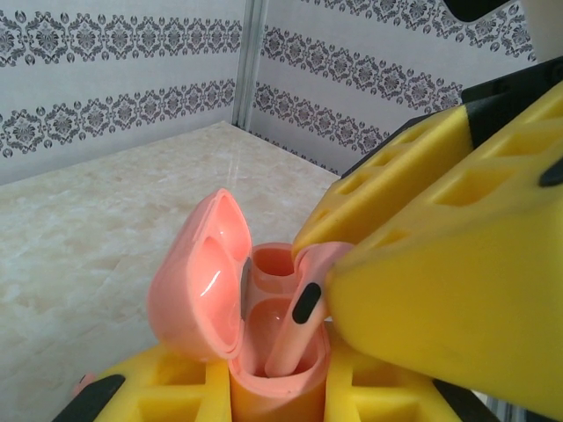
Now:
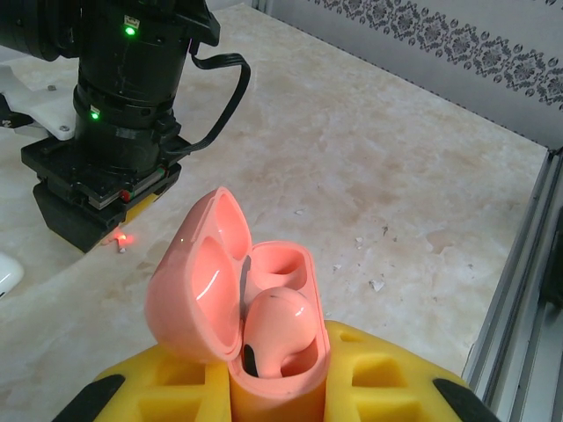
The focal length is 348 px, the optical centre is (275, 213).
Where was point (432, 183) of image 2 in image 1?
hidden
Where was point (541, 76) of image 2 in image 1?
hidden
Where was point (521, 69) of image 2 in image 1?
hidden
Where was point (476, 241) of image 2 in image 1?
hidden
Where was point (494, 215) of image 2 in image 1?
hidden
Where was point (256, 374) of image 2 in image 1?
moved
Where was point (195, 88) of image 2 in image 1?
[178, 209]
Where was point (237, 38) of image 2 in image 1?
[218, 156]
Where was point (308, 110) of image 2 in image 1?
[286, 229]
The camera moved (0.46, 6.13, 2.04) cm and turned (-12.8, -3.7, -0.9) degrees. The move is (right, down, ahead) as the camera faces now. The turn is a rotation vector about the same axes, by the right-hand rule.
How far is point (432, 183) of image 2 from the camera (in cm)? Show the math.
Same point in image 1: hidden, so can't triangulate
Depth: about 47.0 cm
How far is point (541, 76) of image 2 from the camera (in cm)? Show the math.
Same point in image 1: hidden, so can't triangulate
Depth: about 59.8 cm
